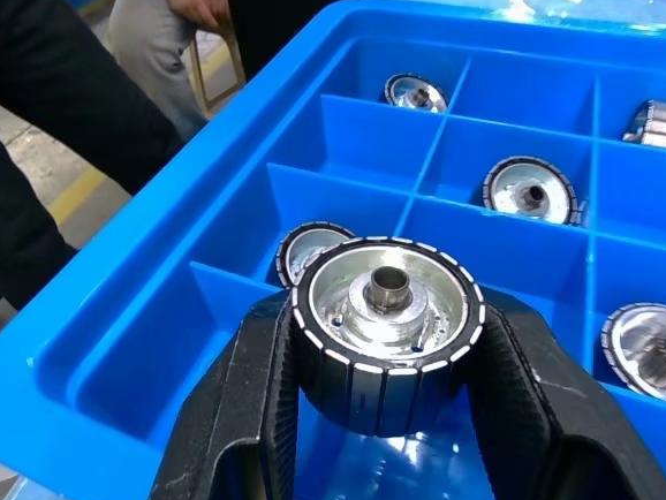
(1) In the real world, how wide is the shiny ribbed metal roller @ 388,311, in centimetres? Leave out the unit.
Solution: 3.3
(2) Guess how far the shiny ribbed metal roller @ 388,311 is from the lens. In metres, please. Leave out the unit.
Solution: 0.080
